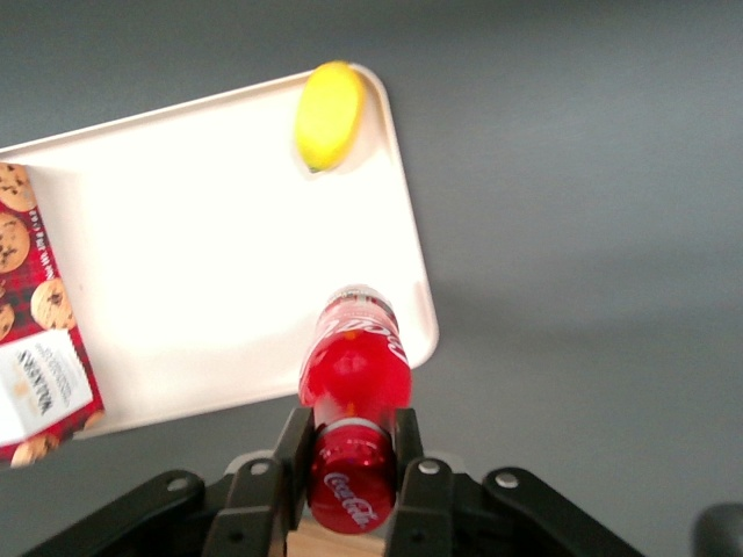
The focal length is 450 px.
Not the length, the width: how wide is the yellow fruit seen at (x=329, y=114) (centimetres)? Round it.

approx. 5 cm

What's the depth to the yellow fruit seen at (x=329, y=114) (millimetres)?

approx. 320 mm

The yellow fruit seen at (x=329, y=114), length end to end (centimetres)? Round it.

approx. 8 cm

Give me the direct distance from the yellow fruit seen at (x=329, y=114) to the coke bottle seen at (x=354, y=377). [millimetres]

approx. 220 mm

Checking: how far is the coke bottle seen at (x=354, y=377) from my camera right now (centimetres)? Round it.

approx. 17 cm

